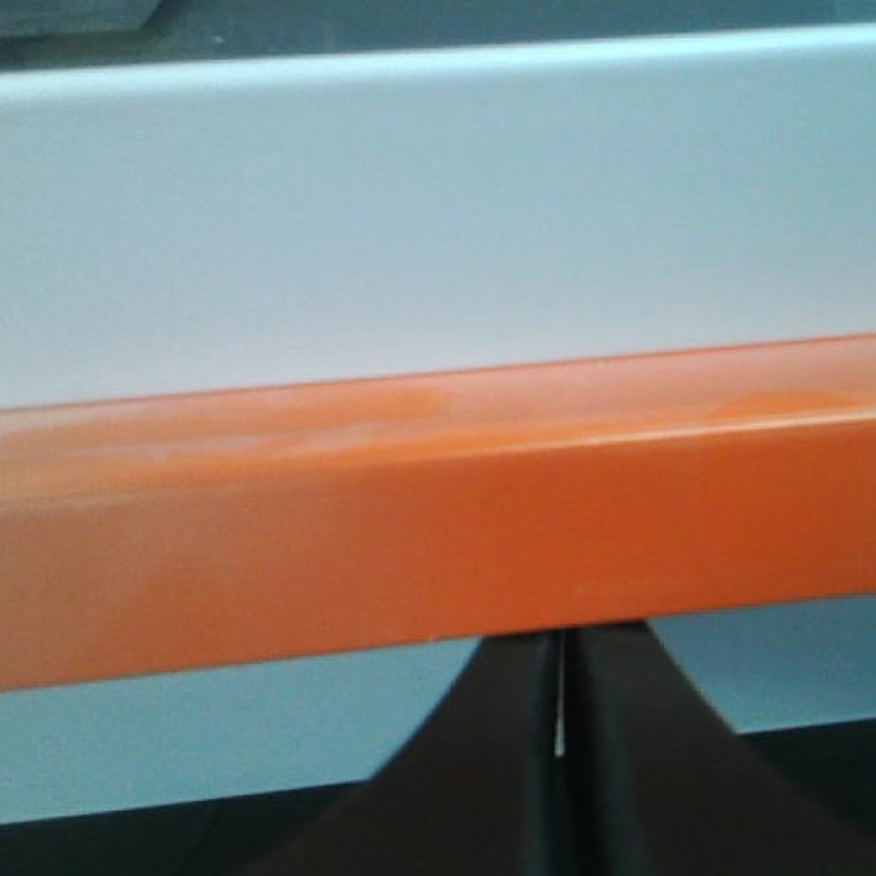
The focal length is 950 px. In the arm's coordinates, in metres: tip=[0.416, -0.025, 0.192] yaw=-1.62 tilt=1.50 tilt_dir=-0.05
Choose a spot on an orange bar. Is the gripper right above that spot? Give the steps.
Orange bar: pixel (584, 511)
Spot straight below the gripper: (561, 626)
Offset right in the image ≈ 0.004 m
Offset up in the image ≈ -0.013 m (measured parallel to the ground, though from here the point appears above the landing spot)
Image right, in the arm's axes = (cos(yaw), sin(yaw)) = (cos(-1.62), sin(-1.62)) = (-0.049, -0.999)
Image up, in the arm's axes = (-sin(yaw), cos(yaw)) = (0.999, -0.049)
Move = offset right · image right + offset up · image up = 0.004 · (-0.049, -0.999) + (-0.013) · (0.999, -0.049) = (-0.013, -0.003) m
Target = tip + move = (0.416, -0.025) + (-0.013, -0.003) = (0.403, -0.028) m
Length of the move = √((-0.013)² + (-0.003)²) = 0.013 m
Lined up (within 0.02 m)? 0.013 < 0.02, so yes
